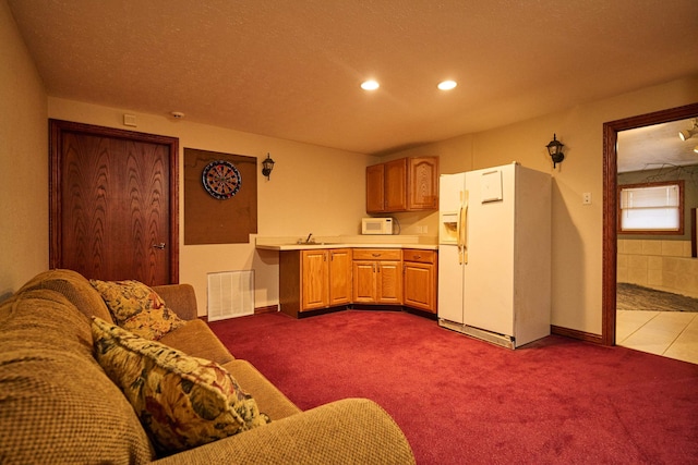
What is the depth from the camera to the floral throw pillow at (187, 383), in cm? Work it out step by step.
Opposite edges: (96, 316), (185, 450)
Physical size parallel to the image plane ≈ 34.6 cm
Size in pixels = √((185 − 96)² + (450 − 316)²) = 161 px
Focal length ≈ 340 px
Distance = focal length × physical size / size in pixels = 340 × 34.6 / 161 = 73.1 cm
